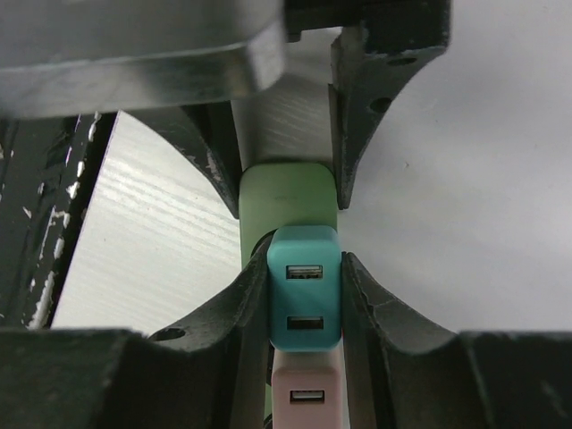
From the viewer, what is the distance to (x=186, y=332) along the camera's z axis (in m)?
0.07

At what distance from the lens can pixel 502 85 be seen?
0.626 ft

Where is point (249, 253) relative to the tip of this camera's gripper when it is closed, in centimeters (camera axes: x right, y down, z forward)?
(-2.4, 0.1, 3.2)

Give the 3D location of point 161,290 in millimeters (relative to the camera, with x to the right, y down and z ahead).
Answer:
(-69, 42, 219)

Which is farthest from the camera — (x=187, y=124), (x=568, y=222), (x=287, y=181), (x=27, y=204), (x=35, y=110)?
(x=27, y=204)

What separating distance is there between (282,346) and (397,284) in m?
0.10

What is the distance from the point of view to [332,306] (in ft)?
0.43

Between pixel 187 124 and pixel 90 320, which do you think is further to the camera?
pixel 90 320

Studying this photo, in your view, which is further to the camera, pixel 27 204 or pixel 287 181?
pixel 27 204

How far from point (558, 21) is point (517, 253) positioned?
120mm

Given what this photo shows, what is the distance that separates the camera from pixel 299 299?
0.435 feet

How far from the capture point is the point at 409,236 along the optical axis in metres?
0.20

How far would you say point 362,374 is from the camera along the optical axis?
3.14 inches

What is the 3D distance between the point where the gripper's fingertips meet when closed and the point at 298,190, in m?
0.04

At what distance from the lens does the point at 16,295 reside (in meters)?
0.23

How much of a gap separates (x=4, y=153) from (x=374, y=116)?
7.85 inches

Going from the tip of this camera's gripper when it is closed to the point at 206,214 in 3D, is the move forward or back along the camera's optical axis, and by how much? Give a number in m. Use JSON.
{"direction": "forward", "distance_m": 0.063}

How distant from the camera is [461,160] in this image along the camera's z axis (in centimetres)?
19.7

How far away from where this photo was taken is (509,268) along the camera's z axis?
0.20 metres

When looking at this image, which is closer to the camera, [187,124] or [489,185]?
[187,124]

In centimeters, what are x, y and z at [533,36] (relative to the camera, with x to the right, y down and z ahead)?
(12.5, -9.0, 18.6)

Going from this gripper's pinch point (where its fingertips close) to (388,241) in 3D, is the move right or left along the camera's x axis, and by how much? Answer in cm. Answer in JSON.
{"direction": "right", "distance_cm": 4.8}

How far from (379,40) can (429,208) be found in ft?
0.43

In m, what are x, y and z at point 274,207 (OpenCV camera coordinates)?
(-0.005, -0.003, 0.178)

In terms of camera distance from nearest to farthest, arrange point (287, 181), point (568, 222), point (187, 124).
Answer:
point (187, 124), point (287, 181), point (568, 222)

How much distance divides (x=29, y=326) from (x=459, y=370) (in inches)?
10.04
